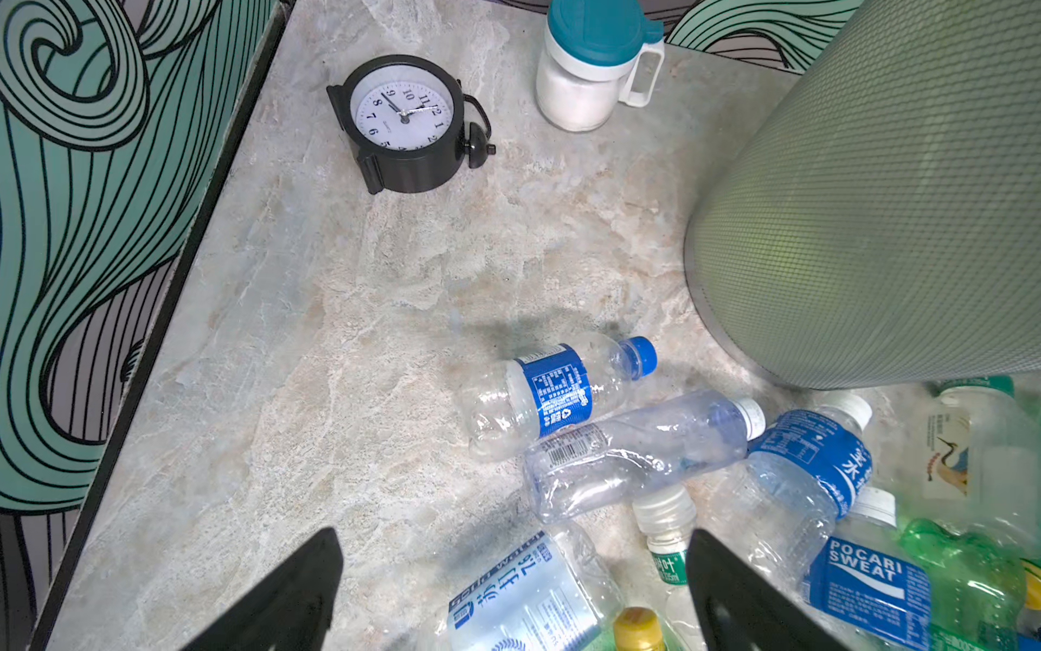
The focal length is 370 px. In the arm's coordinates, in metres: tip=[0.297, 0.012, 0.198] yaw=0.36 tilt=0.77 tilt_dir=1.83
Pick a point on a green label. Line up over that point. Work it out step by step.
Green label: pixel (670, 563)
Spot straight below the gripper: (485, 485)
Gap right in the picture ≈ 0.124 m
Gap up in the picture ≈ -0.046 m
Picture right, in the arm's axes = (cos(yaw), sin(yaw)) = (cos(0.36), sin(0.36)) = (0.936, 0.352)
Picture up, in the arm's axes = (-sin(yaw), cos(yaw)) = (-0.352, 0.936)
Move = gap right × picture right + gap up × picture up = 0.124 × (0.936, 0.352) + (-0.046) × (-0.352, 0.936) = (0.132, 0.001) m
New position = tip + move = (0.297, 0.012) + (0.132, 0.001) = (0.429, 0.013) m
Distance to move = √(0.132² + 0.001²) = 0.132 m
Already lined up (within 0.02 m)? 0.132 ≥ 0.02, so no
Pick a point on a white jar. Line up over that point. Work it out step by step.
White jar: pixel (587, 64)
Spot straight below the gripper: (485, 485)
Gap right in the picture ≈ 0.077 m
Gap up in the picture ≈ 0.309 m
Picture right, in the arm's axes = (cos(yaw), sin(yaw)) = (cos(0.36), sin(0.36)) = (0.936, 0.352)
Picture up, in the arm's axes = (-sin(yaw), cos(yaw)) = (-0.352, 0.936)
Move = gap right × picture right + gap up × picture up = 0.077 × (0.936, 0.352) + 0.309 × (-0.352, 0.936) = (-0.037, 0.316) m
New position = tip + move = (0.297, 0.012) + (-0.037, 0.316) = (0.260, 0.328) m
Distance to move = √((-0.037)² + 0.316²) = 0.318 m
Already lined up (within 0.02 m)? 0.318 ≥ 0.02, so no
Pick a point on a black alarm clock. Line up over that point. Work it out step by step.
Black alarm clock: pixel (399, 100)
Spot straight below the gripper: (485, 485)
Gap right in the picture ≈ -0.082 m
Gap up in the picture ≈ 0.300 m
Picture right, in the arm's axes = (cos(yaw), sin(yaw)) = (cos(0.36), sin(0.36)) = (0.936, 0.352)
Picture up, in the arm's axes = (-sin(yaw), cos(yaw)) = (-0.352, 0.936)
Move = gap right × picture right + gap up × picture up = -0.082 × (0.936, 0.352) + 0.300 × (-0.352, 0.936) = (-0.182, 0.252) m
New position = tip + move = (0.297, 0.012) + (-0.182, 0.252) = (0.115, 0.264) m
Distance to move = √((-0.182)² + 0.252²) = 0.311 m
Already lined up (within 0.02 m)? 0.311 ≥ 0.02, so no
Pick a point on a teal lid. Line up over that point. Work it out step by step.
Teal lid: pixel (602, 30)
Spot straight below the gripper: (485, 485)
Gap right in the picture ≈ 0.087 m
Gap up in the picture ≈ 0.331 m
Picture right, in the arm's axes = (cos(yaw), sin(yaw)) = (cos(0.36), sin(0.36)) = (0.936, 0.352)
Picture up, in the arm's axes = (-sin(yaw), cos(yaw)) = (-0.352, 0.936)
Move = gap right × picture right + gap up × picture up = 0.087 × (0.936, 0.352) + 0.331 × (-0.352, 0.936) = (-0.035, 0.340) m
New position = tip + move = (0.297, 0.012) + (-0.035, 0.340) = (0.262, 0.352) m
Distance to move = √((-0.035)² + 0.340²) = 0.342 m
Already lined up (within 0.02 m)? 0.342 ≥ 0.02, so no
